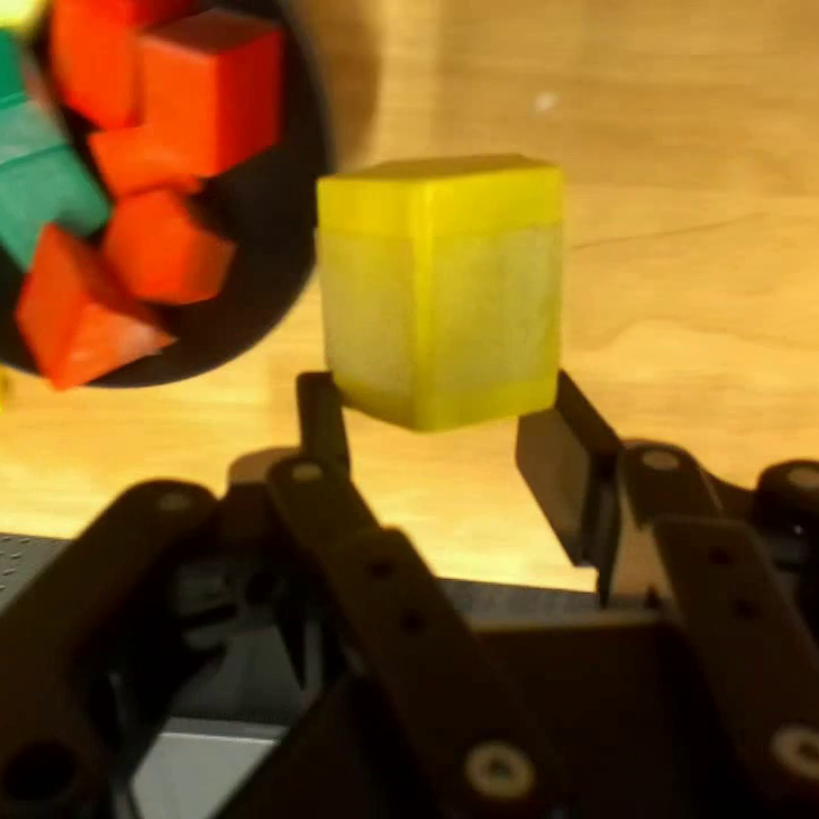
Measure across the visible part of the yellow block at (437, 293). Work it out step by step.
Actual size ≈ 4.4 cm
Endpoints: (321, 293), (561, 293)
Size in pixels = 561 − 321 = 240 px
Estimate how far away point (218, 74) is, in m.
0.24
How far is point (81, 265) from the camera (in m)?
0.28
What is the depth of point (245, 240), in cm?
30.4
